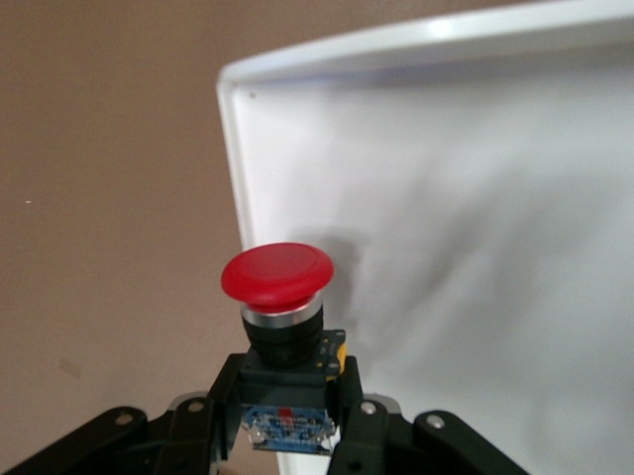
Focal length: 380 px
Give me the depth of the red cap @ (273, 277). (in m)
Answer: 0.13 m.
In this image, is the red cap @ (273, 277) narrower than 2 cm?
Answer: No.
